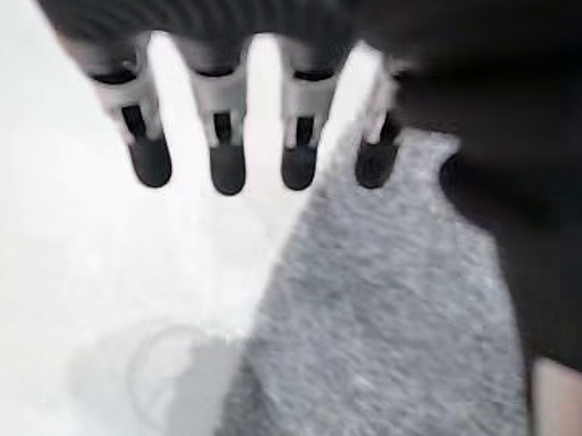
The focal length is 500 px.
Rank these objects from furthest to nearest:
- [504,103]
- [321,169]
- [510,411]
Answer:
[321,169] > [510,411] > [504,103]

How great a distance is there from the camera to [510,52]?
1.99 inches

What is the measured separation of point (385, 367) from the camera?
21.37 inches

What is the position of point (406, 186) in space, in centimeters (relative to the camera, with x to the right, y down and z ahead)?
(13.9, -3.5, 62.8)

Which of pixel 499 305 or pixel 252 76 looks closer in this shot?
pixel 499 305

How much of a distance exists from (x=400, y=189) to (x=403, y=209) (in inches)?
1.01

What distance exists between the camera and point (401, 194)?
624 mm

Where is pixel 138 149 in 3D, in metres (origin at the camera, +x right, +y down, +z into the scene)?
(-0.043, -0.019, 0.144)

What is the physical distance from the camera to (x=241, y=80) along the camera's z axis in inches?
4.64

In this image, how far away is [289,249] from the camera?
60.3 centimetres

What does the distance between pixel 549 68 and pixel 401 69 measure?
0.02 m

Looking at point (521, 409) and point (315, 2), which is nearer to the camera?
point (315, 2)

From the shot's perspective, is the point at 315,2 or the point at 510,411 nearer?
the point at 315,2

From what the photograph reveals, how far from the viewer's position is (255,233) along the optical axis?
615mm

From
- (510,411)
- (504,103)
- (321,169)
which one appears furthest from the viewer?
(321,169)

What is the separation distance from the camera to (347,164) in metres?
0.65

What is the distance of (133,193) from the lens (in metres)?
0.64

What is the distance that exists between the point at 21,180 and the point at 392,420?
553 mm

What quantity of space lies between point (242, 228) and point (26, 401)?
33.0cm

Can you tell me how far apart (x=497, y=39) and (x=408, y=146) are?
2.020 feet

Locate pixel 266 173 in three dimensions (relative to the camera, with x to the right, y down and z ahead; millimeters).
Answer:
(-31, -54, 645)

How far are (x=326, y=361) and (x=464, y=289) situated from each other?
17.8cm

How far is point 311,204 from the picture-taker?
62.6 cm
